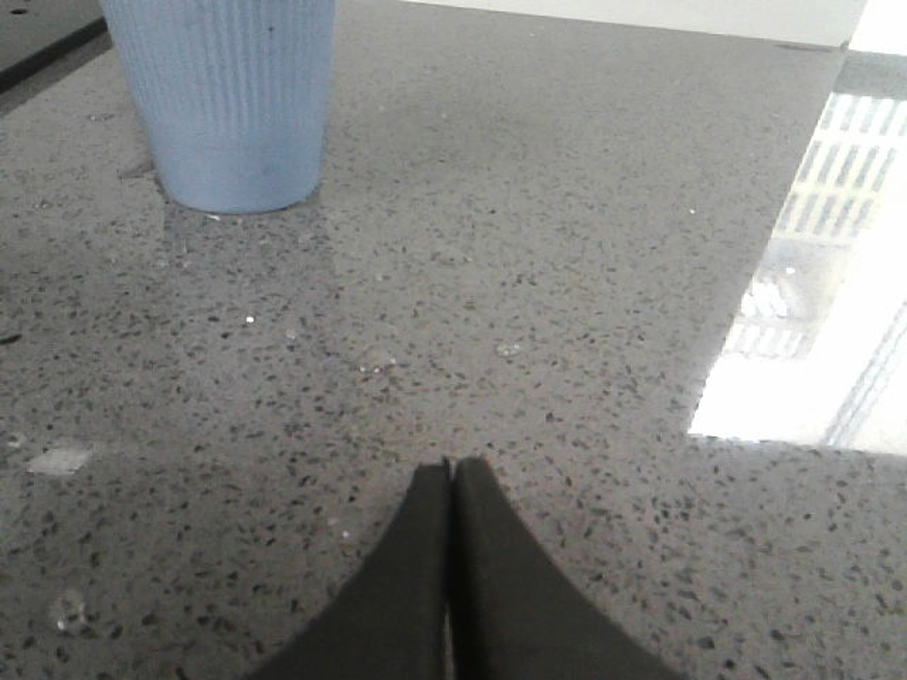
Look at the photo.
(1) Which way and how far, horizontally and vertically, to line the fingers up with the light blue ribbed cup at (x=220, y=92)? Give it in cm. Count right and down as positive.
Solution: (-7.5, -6.1)
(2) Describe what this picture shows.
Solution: A light blue ribbed container stands on a speckled grey surface with a bright reflection at the right, and dark gripper jaws reach in from the bottom edge.
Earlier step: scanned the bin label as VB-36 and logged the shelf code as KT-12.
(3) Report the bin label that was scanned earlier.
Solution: The bin label scanned earlier was VB-36.
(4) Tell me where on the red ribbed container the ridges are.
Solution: The ribbed container is light blue, not red, and its ridges run vertically along its upper side.
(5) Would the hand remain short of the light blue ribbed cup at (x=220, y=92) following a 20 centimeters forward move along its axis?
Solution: nope
